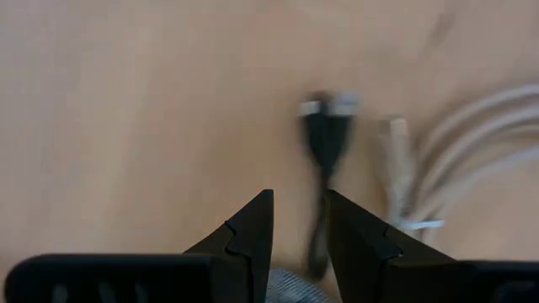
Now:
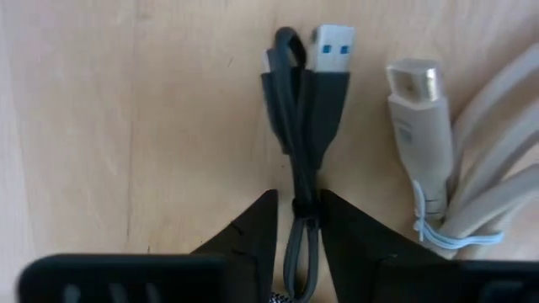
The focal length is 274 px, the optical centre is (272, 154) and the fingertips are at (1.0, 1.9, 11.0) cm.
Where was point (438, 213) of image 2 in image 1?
[405, 208]
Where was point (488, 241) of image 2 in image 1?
[434, 226]
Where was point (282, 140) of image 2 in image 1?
[315, 157]
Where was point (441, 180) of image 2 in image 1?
[406, 186]
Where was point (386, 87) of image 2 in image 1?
[376, 129]
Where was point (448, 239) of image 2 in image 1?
[410, 223]
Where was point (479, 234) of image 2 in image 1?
[429, 220]
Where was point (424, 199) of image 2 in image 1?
[396, 199]
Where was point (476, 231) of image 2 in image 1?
[427, 219]
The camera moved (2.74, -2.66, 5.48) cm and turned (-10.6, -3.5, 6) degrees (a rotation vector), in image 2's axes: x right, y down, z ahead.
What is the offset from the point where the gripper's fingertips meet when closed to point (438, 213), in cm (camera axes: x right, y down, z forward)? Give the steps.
Same point in image 1: (405, 208)
Lens distortion: small
With the camera's turn undone = (405, 208) rotated by (10.6, 3.5, -6) degrees = (427, 142)
Disparity in y = 142 - 213 = -71 px
Pixels from centre = 142 - 154 = -12 px
Depth = (focal length * move down - pixels from centre * move ahead) / disparity = (274 * (-2.66) - (-12) * 5.48) / (-71) = (-728.84 - (-65.76)) / (-71) = -663.08 / (-71) = 9.3 cm
Right of the camera = (x - centre x) * depth / focal length = (438 - 272) * 9.3 / 274 = 5.6 cm
Down from the camera = (y - centre y) * depth / focal length = (213 - 154) * 9.3 / 274 = 2.0 cm
Offset = (right, down, depth) - fingertips = (5.6, 2.0, 9.3) - (1.0, 1.9, 11.0) = (4.6, 0.1, -1.7) cm
Between the fingers? maybe
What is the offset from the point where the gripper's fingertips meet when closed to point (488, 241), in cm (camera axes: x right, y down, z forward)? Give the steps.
Same point in image 1: (434, 226)
Lens distortion: small
With the camera's turn undone = (434, 226) rotated by (10.6, 3.5, -6) degrees = (457, 157)
Disparity in y = 157 - 241 = -84 px
Pixels from centre = 157 - 154 = 3 px
Depth = (focal length * move down - pixels from centre * move ahead) / disparity = (274 * (-2.66) - 3 * 5.48) / (-84) = (-728.84 - 16.44) / (-84) = -745.28 / (-84) = 8.9 cm
Right of the camera = (x - centre x) * depth / focal length = (488 - 272) * 8.9 / 274 = 7.0 cm
Down from the camera = (y - centre y) * depth / focal length = (241 - 154) * 8.9 / 274 = 2.8 cm
Offset = (right, down, depth) - fingertips = (7.0, 2.8, 8.9) - (1.0, 1.9, 11.0) = (6.0, 0.9, -2.1) cm
Between the fingers? no
